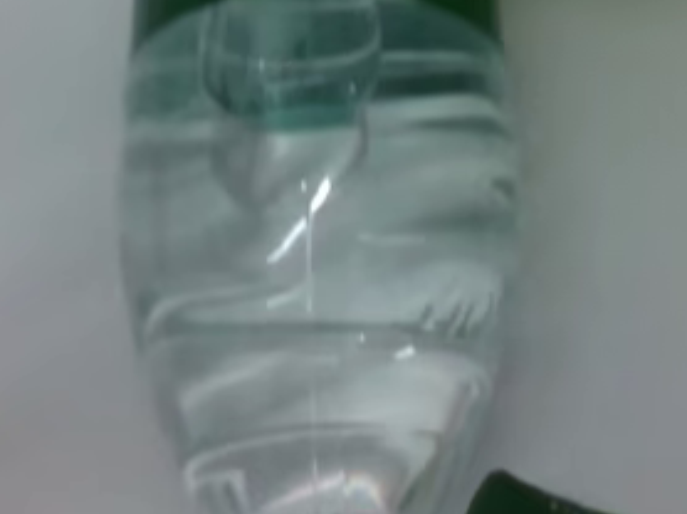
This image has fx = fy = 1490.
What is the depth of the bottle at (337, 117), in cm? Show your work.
True size ≈ 5.7 cm
Opposite edges: (129, 117), (510, 117)
Apparent size = 510 - 129 = 381 px
Depth = focal length · true size / apparent size = 1490 · 5.7 / 381 = 22.3 cm
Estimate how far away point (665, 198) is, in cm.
25.5
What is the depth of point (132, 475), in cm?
24.1
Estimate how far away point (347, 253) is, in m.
0.200
